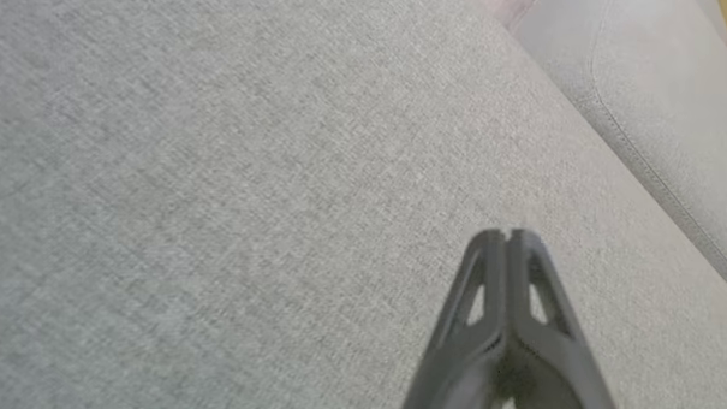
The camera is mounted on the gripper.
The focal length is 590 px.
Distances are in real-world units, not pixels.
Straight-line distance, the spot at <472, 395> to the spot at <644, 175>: 56 cm.
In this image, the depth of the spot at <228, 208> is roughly 16 cm.
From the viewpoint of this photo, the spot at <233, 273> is 15 cm away.
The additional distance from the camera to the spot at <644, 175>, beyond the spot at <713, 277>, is 17 cm.
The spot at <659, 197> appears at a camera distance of 56 cm.
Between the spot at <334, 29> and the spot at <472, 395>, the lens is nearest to the spot at <472, 395>.
